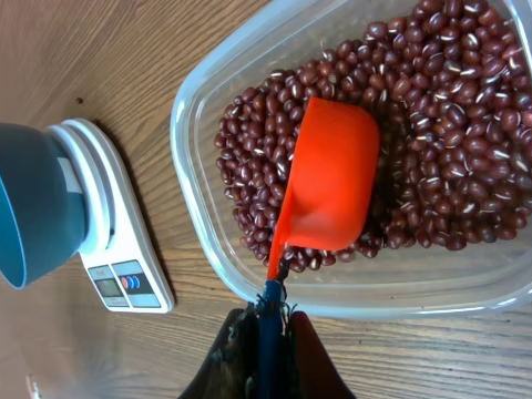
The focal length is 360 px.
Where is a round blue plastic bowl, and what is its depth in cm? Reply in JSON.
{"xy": [24, 208], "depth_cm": 29.5}
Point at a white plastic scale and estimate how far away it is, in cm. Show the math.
Location: (119, 256)
Endpoints: (67, 119), (140, 311)
Size in pixels = √((140 − 67)² + (311 − 119)²) = 205 px
Physical size ≈ 21.5 cm
Depth = focal length × physical size / size in pixels = 360 × 21.5 / 205 = 37.8 cm
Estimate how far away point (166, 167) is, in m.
0.318
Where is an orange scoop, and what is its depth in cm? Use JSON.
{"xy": [330, 182], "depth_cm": 13.1}
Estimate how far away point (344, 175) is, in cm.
13.1
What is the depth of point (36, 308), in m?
0.747
